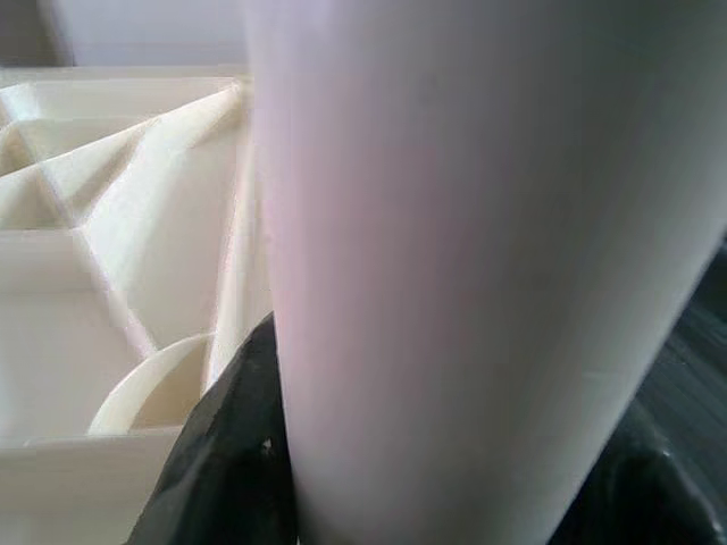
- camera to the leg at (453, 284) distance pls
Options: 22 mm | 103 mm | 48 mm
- 48 mm
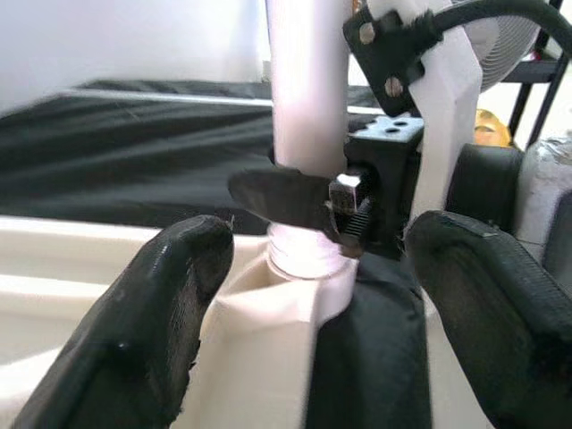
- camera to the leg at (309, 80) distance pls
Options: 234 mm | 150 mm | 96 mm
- 150 mm
